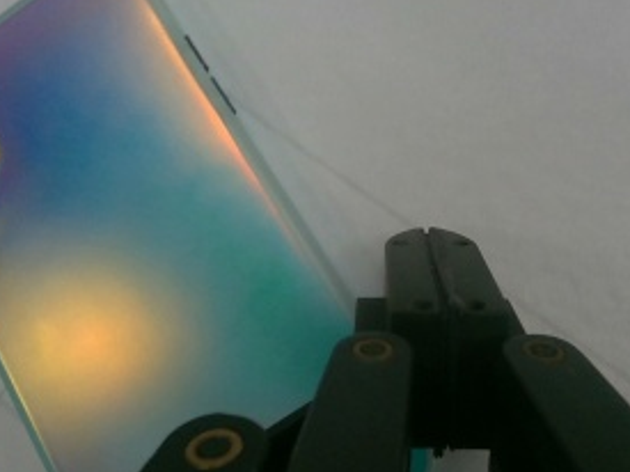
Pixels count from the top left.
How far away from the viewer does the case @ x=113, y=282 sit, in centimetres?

10.7 cm

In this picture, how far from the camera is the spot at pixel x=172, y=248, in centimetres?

11.9 cm

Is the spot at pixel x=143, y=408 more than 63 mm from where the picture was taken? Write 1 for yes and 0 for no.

1

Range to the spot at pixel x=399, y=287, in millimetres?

79 mm

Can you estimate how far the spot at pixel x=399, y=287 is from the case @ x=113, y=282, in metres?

0.061 m

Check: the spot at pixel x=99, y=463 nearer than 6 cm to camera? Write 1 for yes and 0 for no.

0

